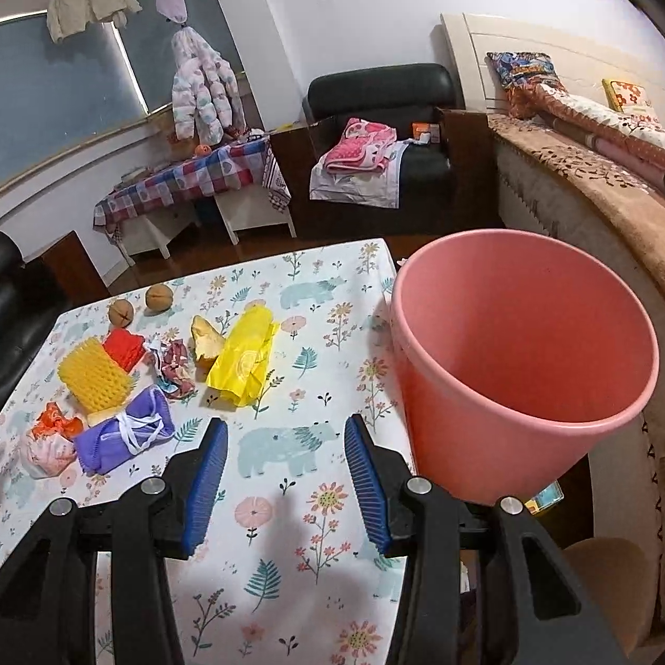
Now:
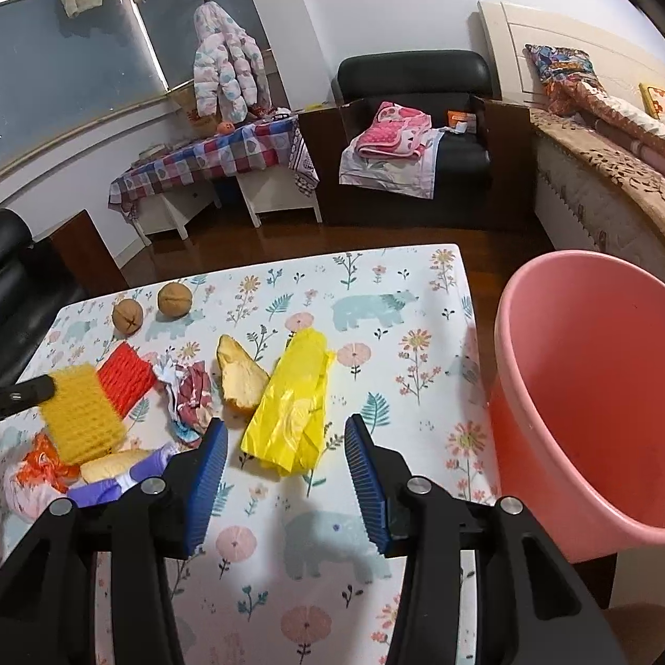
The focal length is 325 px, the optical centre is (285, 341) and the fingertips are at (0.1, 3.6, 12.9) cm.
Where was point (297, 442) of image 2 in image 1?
[246, 378]
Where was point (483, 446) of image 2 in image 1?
[385, 373]
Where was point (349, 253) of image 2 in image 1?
[295, 253]
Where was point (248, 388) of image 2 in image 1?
[214, 351]
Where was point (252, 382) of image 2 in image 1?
[217, 347]
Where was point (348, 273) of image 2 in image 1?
[294, 268]
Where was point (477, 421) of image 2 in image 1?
[380, 357]
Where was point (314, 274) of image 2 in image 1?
[267, 270]
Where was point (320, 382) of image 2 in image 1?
[266, 343]
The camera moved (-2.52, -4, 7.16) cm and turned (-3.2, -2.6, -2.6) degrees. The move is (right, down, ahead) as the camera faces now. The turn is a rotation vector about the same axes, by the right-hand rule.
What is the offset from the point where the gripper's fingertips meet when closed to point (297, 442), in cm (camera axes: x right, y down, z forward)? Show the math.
Same point in image 1: (246, 378)
Lens distortion: small
With the camera's turn undone = (246, 378) rotated by (3.2, 2.6, 2.6) degrees = (260, 358)
Shift in y = 358 − 442 = -84 px
Pixels from centre = 358 − 341 = 17 px
Depth = (focal length × move down − pixels from centre × move ahead) / shift = (325 × (-4) − 17 × 7.16) / (-84) = (-1300 − 121.72) / (-84) = -1421.72 / (-84) = 16.9 cm
Right of the camera ≈ 0.7 cm
Down from the camera ≈ 5.5 cm
Offset = (right, down, depth) − fingertips = (0.7, 5.5, 16.9) − (0.1, 3.6, 12.9) = (0.6, 1.9, 4.0) cm
Between the fingers? no
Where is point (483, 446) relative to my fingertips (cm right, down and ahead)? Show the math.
Same point in image 1: (385, 373)
Lens distortion: too large to triangulate
Depth ≈ 13.7 cm
Right of the camera ≈ 10.1 cm
Down from the camera ≈ 5.4 cm
Offset = (right, down, depth) − fingertips = (10.1, 5.4, 13.7) − (0.1, 3.6, 12.9) = (10.0, 1.8, 0.8) cm
Between the fingers? no
